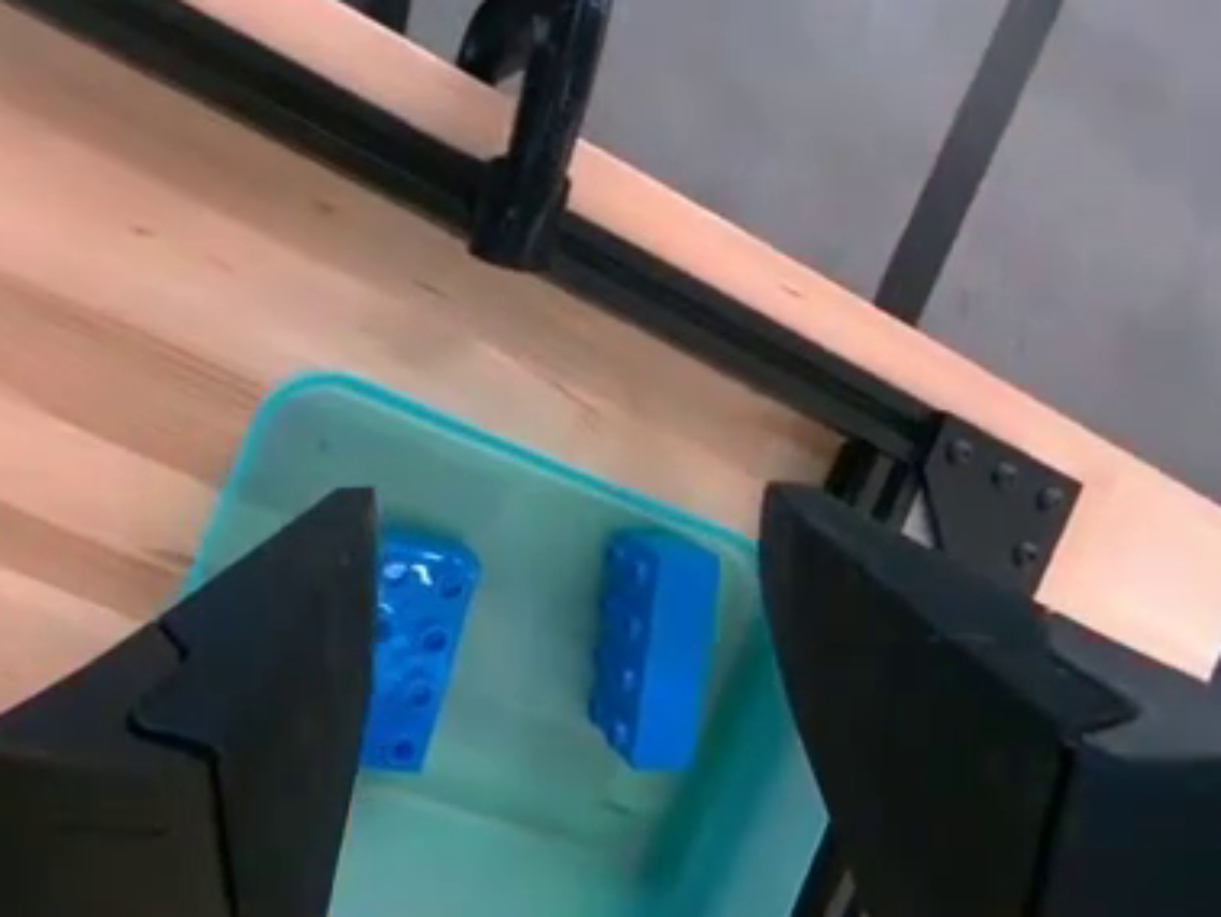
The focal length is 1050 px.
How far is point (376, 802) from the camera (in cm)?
32.7
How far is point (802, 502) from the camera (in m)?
0.100
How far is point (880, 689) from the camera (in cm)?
7.9
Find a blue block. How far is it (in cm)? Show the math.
Pixel: (660, 592)
Edges: (641, 766), (664, 535)
Size in pixels = √((664 - 641)² + (766 - 535)²) = 232 px
Actual size ≈ 6.8 cm
Distance from the camera = focal length × actual size / size in pixels = 1050 × 6.8 / 232 = 30.8 cm
